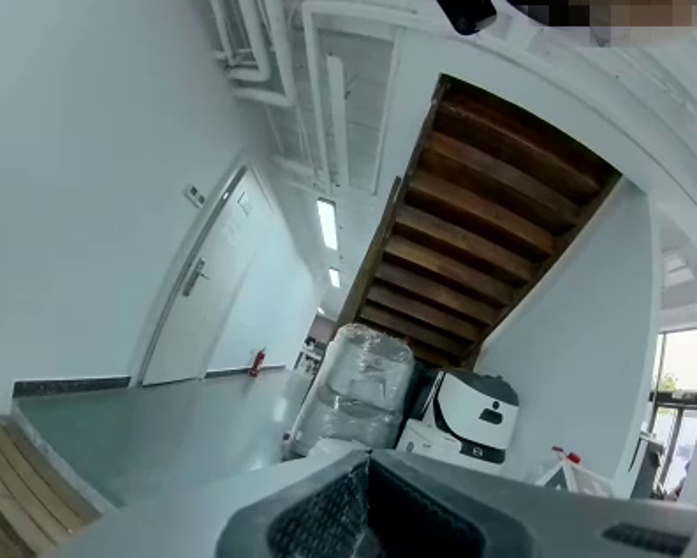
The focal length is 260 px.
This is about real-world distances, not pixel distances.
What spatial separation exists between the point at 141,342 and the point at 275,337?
257.7cm

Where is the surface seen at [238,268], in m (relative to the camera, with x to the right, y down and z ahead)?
(-1.107, -0.124, 2.622)

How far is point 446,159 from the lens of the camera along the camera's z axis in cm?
158.1

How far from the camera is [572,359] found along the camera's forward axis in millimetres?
1173

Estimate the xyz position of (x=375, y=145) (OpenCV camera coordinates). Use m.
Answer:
(0.206, -1.078, 2.065)

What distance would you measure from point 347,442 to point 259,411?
5.315 ft

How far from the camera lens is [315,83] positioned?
1.475 metres

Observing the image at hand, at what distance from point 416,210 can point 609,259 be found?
132.1 cm

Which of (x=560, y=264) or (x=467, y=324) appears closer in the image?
(x=560, y=264)

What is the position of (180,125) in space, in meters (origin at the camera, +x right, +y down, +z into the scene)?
(-1.005, -0.948, 1.401)

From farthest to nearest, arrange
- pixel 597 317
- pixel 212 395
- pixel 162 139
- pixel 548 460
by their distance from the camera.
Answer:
pixel 212 395 > pixel 162 139 > pixel 597 317 > pixel 548 460

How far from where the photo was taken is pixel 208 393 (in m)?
2.277

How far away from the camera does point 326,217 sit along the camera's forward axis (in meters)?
2.989

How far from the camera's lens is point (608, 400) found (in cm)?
82.5

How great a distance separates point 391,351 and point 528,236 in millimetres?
1232

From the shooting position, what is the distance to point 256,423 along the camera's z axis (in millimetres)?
2148

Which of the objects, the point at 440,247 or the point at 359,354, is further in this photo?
the point at 440,247

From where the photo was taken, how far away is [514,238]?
171.7cm

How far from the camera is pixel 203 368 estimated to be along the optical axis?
2.489 metres

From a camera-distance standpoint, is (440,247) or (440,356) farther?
(440,356)

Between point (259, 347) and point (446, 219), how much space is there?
319.1 centimetres

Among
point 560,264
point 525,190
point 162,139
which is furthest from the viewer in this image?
point 560,264

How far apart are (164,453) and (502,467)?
2.027 m
